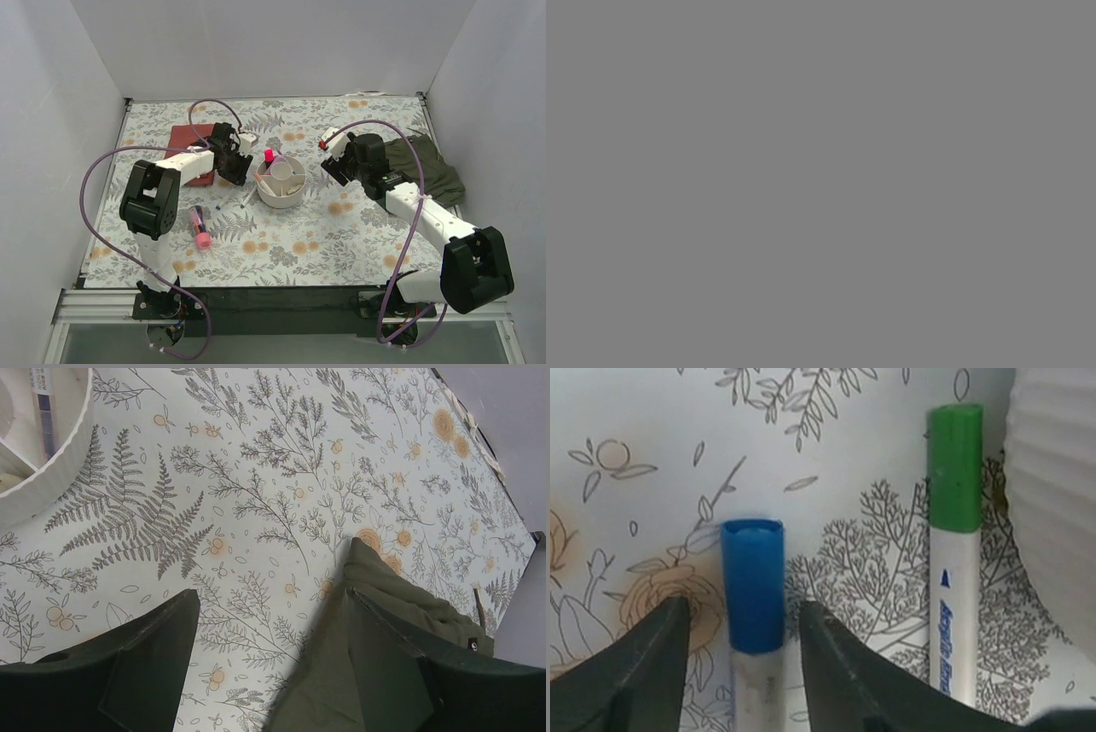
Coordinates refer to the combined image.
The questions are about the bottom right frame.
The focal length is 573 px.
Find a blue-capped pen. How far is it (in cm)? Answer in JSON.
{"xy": [754, 588], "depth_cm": 14.1}
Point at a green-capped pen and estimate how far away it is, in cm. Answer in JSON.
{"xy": [955, 552], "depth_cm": 14.3}
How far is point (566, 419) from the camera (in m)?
0.133
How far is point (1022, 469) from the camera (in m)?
0.117
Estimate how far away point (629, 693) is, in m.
0.084
